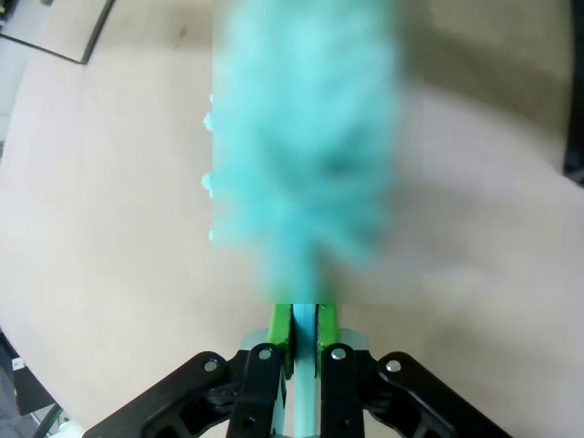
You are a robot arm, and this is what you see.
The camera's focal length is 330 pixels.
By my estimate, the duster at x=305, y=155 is 11.0 cm from the camera.
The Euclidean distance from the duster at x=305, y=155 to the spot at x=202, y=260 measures 12.4 cm.
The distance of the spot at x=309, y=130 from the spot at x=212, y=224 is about 11.4 cm.
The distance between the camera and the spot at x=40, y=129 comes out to 28.8 cm.
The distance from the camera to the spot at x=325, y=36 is 10.7 cm.
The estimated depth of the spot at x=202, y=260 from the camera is 20.7 cm.
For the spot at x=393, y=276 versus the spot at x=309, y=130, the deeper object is the spot at x=393, y=276.
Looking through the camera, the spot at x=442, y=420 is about 6.9 cm away.
